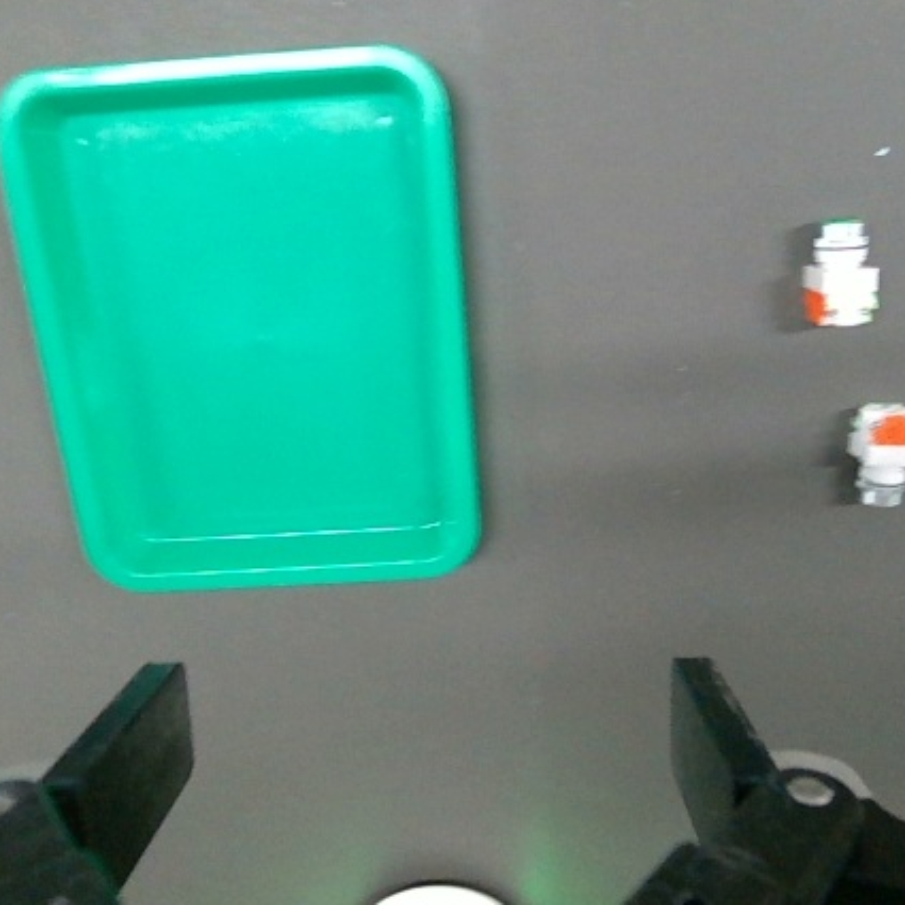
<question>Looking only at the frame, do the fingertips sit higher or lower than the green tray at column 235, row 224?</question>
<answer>lower</answer>
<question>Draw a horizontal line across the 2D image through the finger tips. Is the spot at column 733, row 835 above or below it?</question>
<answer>below</answer>
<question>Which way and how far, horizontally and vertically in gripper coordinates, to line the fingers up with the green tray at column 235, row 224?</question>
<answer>146 mm left / 142 mm up</answer>
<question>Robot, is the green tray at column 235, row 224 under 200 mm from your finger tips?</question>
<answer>no</answer>
